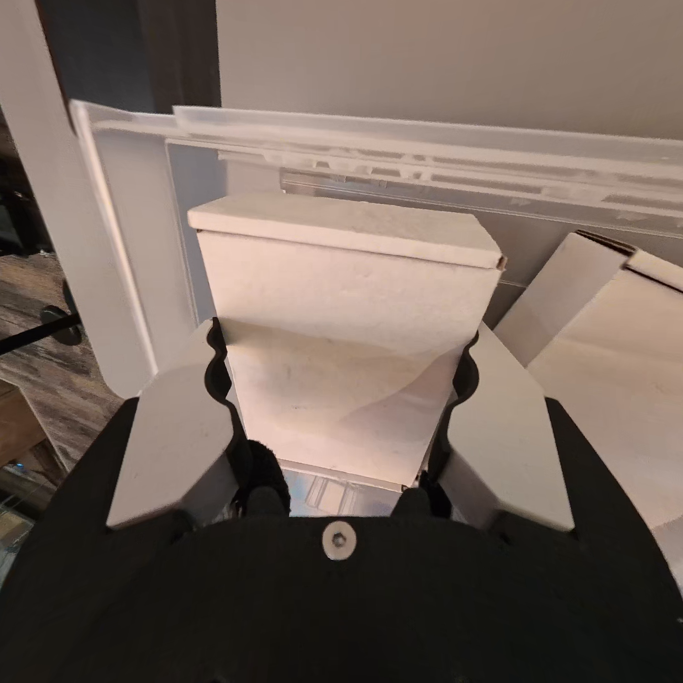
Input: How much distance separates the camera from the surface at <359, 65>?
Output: Roughly 137 mm.
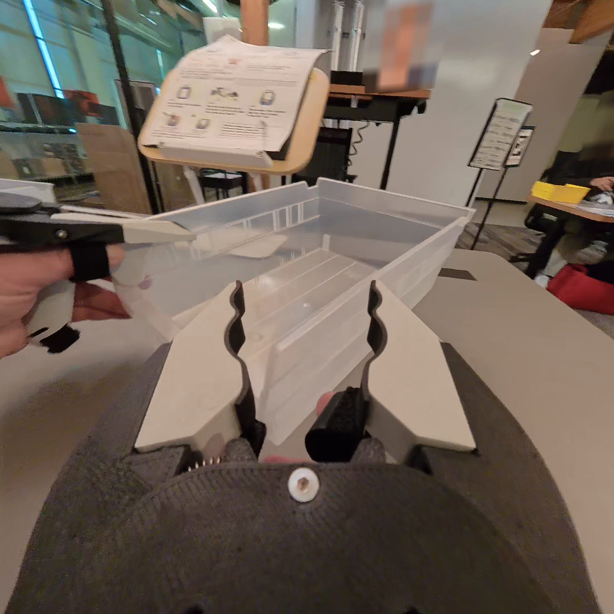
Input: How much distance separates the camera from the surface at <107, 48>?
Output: Roughly 4507 mm.
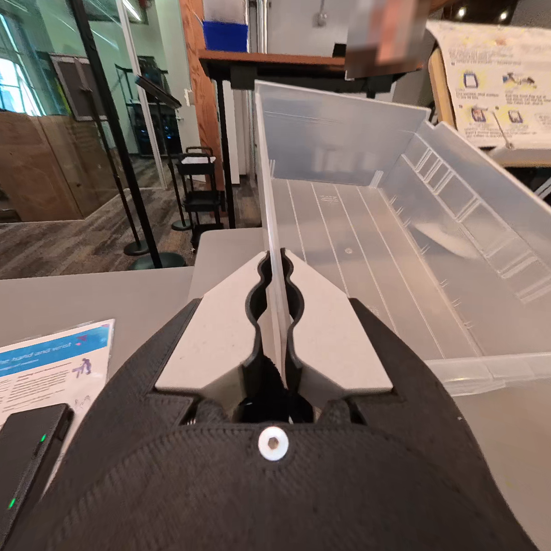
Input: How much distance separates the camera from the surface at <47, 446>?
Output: Roughly 240 mm.
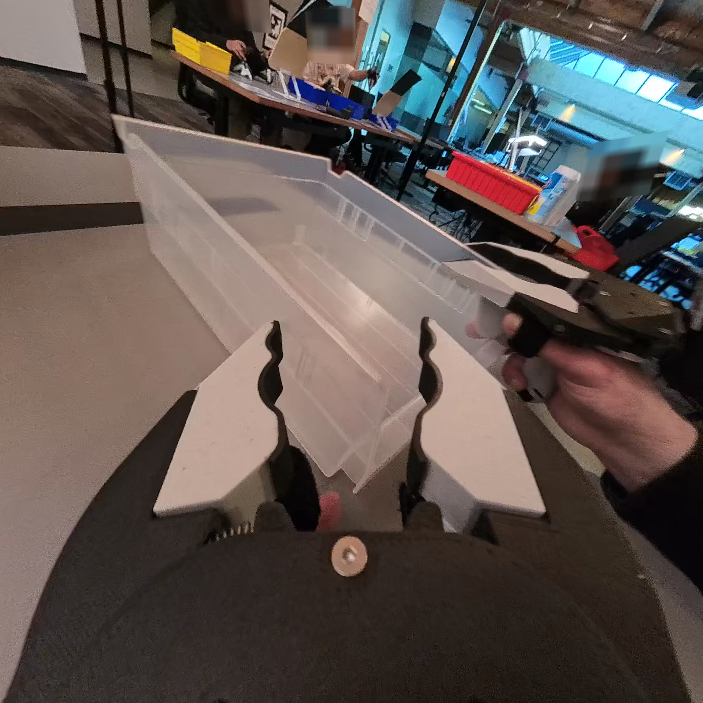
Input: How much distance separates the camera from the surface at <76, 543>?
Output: Roughly 54 mm.
